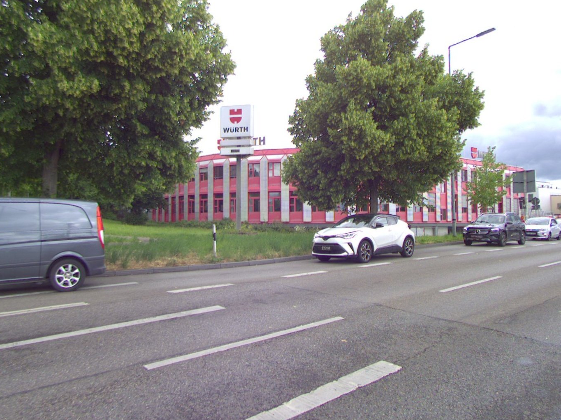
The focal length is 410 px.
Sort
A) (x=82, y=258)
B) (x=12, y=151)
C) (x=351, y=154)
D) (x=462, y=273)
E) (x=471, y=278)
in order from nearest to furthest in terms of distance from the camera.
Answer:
(x=82, y=258)
(x=471, y=278)
(x=462, y=273)
(x=12, y=151)
(x=351, y=154)

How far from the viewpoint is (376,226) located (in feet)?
42.9

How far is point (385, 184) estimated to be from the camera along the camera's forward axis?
67.3 feet

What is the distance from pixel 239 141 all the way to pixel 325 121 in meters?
8.82

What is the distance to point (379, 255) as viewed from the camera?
14.4 m

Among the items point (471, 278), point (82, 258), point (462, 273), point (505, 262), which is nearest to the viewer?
point (82, 258)

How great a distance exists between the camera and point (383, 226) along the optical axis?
13.5m

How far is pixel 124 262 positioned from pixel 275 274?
4.22 m

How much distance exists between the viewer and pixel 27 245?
24.5ft

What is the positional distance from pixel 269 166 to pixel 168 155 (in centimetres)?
2876

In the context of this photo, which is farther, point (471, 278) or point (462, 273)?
point (462, 273)

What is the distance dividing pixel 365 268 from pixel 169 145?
6.66m

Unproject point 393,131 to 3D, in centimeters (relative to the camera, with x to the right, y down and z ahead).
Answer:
(477, -319, 1763)

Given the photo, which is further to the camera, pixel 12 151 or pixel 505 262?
pixel 505 262

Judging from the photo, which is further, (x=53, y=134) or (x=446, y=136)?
(x=446, y=136)

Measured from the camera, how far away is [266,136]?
42301 mm

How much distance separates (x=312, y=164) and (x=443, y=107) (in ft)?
19.6

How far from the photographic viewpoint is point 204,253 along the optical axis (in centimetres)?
1241

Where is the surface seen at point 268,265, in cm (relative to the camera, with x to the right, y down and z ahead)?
(-37, 160, 1234)

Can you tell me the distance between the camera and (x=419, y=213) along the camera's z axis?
4203cm

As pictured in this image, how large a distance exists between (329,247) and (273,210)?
27573 millimetres

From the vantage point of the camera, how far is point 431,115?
57.1ft

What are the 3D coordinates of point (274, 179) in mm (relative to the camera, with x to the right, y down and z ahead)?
(-658, -2887, 40214)
